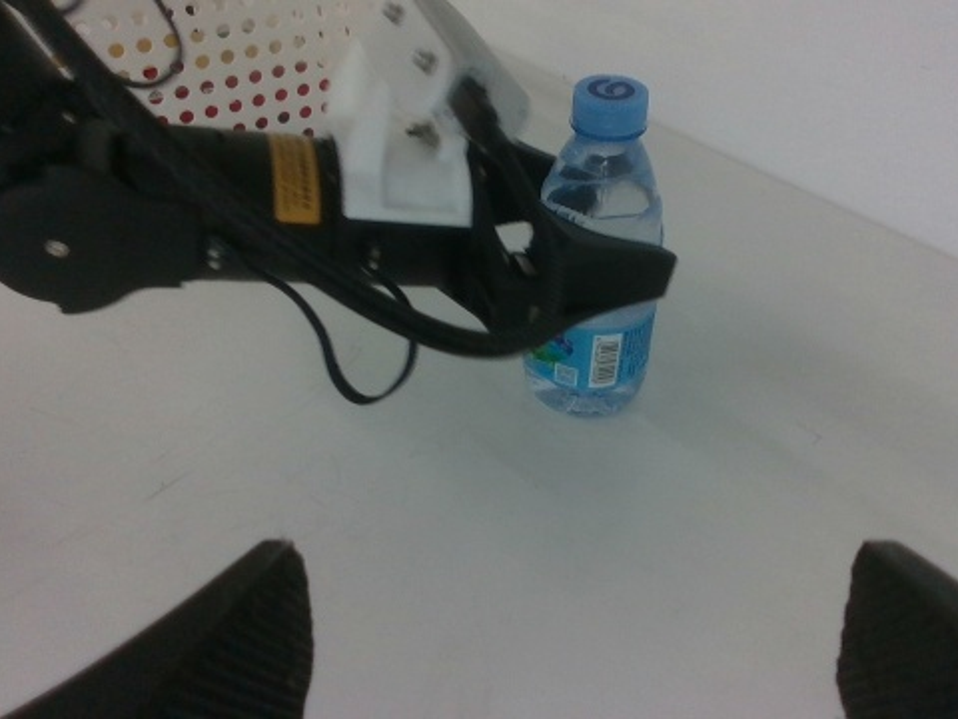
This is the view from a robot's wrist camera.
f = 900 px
Give your best guess for how wide the blue cap is. Use meters. 0.029 m
What's the distance to the blue label near (x=589, y=358) from the camera position in meters? 0.419 m
